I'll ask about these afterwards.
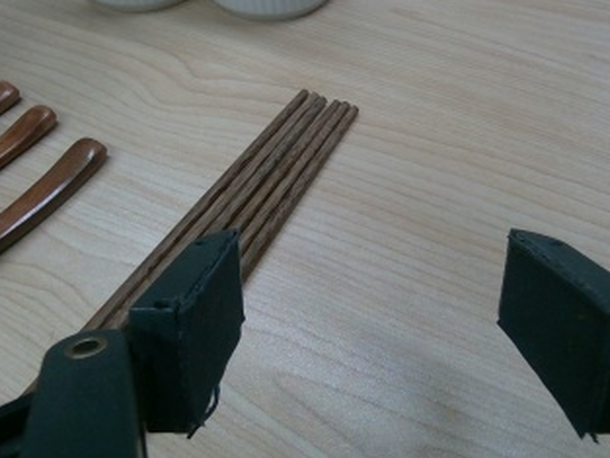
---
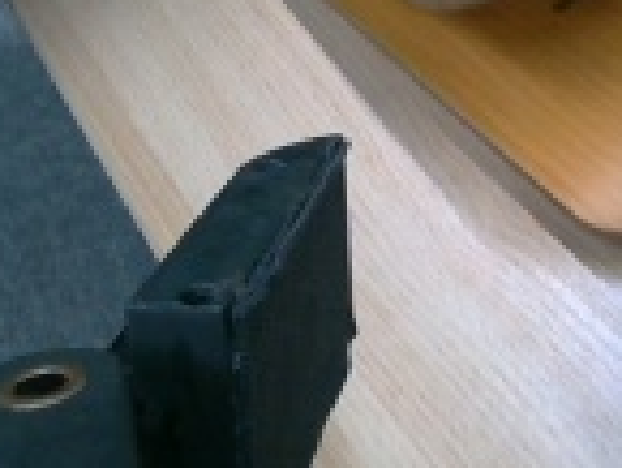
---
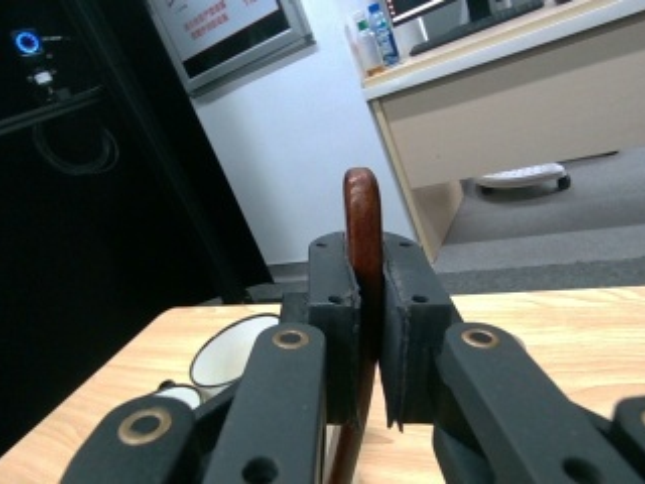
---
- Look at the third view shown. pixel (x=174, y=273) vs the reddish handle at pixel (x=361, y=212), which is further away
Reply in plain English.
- In terms of distance to the camera, between pixel (x=174, y=273) and the reddish handle at pixel (x=361, y=212) the larger belongs to pixel (x=174, y=273).
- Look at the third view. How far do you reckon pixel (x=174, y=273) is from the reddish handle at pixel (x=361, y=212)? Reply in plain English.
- From pixel (x=174, y=273) to the reddish handle at pixel (x=361, y=212) it is 1.735 m.
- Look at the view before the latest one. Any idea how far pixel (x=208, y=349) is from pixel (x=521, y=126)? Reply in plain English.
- A string stretched from pixel (x=208, y=349) to pixel (x=521, y=126) would measure 0.107 m.
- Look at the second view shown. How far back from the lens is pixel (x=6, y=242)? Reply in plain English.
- From the lens, pixel (x=6, y=242) is about 1.129 m away.
